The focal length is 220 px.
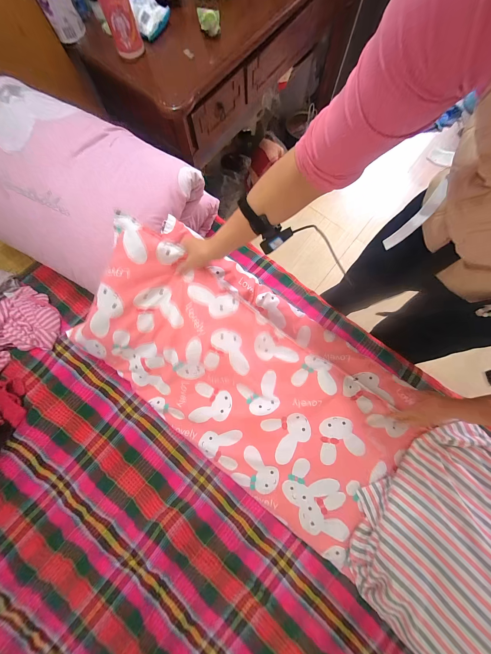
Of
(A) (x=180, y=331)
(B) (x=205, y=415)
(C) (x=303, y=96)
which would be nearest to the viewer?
(A) (x=180, y=331)

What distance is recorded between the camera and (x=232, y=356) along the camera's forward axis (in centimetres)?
58.1

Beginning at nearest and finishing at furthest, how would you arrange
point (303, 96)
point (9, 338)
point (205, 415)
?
point (205, 415)
point (9, 338)
point (303, 96)

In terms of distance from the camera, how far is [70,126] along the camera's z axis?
0.56 meters

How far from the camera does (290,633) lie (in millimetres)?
587

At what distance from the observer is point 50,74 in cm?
70.0

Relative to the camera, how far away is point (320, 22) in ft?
3.01

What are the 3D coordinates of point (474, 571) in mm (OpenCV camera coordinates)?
(498, 533, 479)

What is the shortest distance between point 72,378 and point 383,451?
969 mm

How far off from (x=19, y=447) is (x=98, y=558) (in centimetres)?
40.3

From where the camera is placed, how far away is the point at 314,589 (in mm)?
611

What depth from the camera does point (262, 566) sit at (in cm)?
62.1

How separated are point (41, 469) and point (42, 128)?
942mm

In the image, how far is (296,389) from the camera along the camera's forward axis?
617 millimetres

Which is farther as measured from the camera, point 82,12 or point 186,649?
point 82,12

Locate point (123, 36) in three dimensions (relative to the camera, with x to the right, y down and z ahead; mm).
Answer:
(-336, -803, 607)

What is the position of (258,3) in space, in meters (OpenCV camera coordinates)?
(0.043, -1.083, 0.737)

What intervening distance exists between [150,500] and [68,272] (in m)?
0.71

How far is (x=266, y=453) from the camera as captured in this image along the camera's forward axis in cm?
60.7

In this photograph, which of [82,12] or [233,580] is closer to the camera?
[233,580]

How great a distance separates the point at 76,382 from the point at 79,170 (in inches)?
24.12

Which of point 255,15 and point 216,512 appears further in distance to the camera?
point 255,15

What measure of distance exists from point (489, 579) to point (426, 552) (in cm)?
10.9
